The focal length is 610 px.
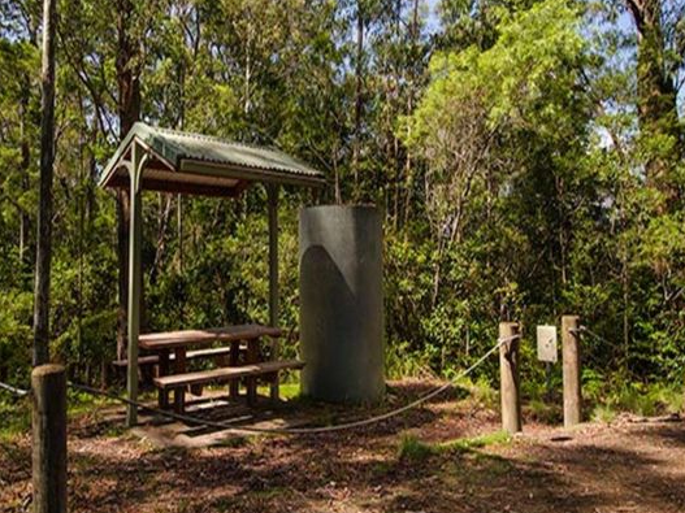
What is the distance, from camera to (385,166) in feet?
47.7

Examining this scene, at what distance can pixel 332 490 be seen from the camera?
3959mm

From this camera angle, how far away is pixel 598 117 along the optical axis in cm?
978

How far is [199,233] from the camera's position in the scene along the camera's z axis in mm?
13284

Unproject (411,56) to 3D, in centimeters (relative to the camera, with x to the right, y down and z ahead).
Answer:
(154, -451, 1357)

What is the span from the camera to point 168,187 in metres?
6.59

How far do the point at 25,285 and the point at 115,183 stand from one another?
510cm

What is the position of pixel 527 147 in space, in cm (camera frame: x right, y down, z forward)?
(295, -176, 991)

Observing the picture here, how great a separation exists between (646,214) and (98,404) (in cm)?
744

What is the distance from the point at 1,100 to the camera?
14768 millimetres

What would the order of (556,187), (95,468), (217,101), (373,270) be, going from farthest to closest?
(217,101) > (556,187) > (373,270) > (95,468)

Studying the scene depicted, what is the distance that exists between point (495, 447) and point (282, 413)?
2.04m

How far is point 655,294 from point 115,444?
6.98m

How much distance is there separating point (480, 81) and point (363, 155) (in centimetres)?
603

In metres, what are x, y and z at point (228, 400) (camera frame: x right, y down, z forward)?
(-1.19, 1.49, 6.35)

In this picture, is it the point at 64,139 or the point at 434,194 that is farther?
the point at 64,139

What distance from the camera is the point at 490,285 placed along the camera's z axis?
8.99m

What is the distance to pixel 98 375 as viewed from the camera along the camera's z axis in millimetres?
9379

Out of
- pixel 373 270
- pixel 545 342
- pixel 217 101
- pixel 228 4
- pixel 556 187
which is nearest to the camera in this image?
pixel 545 342

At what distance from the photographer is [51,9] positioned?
5.53m

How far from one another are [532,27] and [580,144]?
198cm
